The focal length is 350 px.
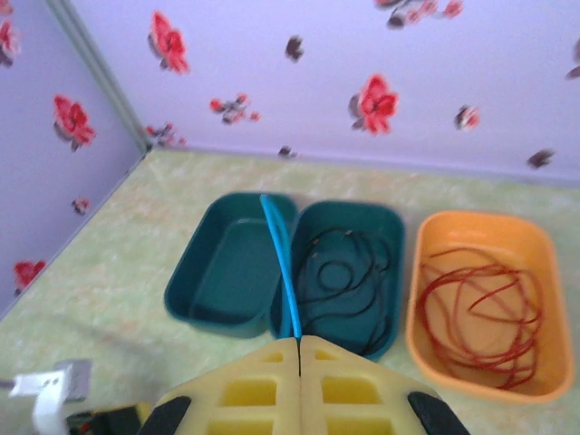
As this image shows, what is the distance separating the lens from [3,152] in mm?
649

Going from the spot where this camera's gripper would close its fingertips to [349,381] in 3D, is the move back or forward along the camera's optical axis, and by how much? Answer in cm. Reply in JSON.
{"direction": "back", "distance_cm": 2.1}

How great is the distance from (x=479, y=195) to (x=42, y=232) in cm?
86.4

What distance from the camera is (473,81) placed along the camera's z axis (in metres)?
0.546

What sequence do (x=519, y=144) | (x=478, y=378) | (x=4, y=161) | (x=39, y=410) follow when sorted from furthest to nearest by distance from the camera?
(x=4, y=161) → (x=519, y=144) → (x=478, y=378) → (x=39, y=410)

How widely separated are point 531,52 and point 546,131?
0.140m

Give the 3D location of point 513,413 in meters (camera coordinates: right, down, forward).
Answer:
(0.248, 0.219, 0.391)

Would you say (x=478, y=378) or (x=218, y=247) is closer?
(x=478, y=378)

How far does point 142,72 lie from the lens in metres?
0.767

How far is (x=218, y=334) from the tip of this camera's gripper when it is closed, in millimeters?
443

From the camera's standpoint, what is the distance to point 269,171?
74.5 cm

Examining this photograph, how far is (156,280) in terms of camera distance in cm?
61.0

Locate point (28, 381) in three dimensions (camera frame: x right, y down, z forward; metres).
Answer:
(-0.277, 0.172, 0.367)

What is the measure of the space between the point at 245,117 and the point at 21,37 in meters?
0.432

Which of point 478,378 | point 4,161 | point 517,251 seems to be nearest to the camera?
point 478,378

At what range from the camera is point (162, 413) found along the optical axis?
2.34 inches

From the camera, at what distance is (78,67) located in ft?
2.463

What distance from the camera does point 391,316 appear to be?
449 mm

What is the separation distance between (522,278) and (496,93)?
11.27 inches

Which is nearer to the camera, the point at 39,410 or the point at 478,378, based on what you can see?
the point at 39,410

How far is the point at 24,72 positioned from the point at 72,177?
0.724ft

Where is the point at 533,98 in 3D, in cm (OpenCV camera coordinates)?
(36.9, -18.4, 53.5)

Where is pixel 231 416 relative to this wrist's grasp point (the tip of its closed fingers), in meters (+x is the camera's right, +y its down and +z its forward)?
(-0.012, -0.003, -0.034)

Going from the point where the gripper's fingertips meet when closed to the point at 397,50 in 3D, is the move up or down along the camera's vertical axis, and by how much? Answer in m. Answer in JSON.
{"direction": "up", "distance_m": 0.301}

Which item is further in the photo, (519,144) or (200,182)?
(200,182)

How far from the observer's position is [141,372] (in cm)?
50.6

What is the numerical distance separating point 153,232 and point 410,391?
0.692 metres
